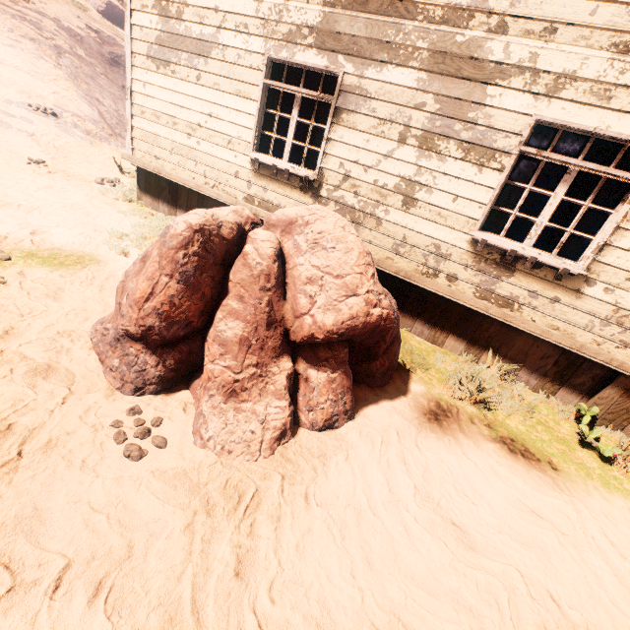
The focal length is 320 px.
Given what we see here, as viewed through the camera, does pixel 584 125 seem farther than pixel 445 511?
Yes

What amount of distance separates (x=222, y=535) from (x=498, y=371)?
175 inches

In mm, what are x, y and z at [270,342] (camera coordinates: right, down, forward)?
(-427, 258, 3002)

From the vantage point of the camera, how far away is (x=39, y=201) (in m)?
6.18

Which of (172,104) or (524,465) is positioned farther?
(172,104)

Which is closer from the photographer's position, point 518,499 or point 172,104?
point 518,499

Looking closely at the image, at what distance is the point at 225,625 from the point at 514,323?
465cm

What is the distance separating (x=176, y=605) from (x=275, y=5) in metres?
6.94

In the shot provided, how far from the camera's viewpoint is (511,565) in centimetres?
246

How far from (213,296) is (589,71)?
187 inches

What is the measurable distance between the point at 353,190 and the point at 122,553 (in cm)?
501

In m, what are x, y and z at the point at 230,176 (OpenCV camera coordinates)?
(-1.62, -2.66, 6.06)

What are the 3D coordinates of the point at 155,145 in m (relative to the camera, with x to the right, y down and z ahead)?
(-3.38, -3.58, 6.65)

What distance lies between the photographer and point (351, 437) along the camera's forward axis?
3182 mm

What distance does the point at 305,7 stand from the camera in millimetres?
4539

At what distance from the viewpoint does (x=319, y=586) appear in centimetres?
204

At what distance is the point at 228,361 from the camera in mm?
2855

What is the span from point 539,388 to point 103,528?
18.3 feet

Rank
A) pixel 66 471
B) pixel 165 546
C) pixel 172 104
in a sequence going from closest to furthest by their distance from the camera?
pixel 165 546, pixel 66 471, pixel 172 104

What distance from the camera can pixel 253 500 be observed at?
7.84 feet

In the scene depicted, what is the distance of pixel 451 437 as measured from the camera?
3.55m

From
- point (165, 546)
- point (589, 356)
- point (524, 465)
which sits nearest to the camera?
point (165, 546)

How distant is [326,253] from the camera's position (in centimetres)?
333
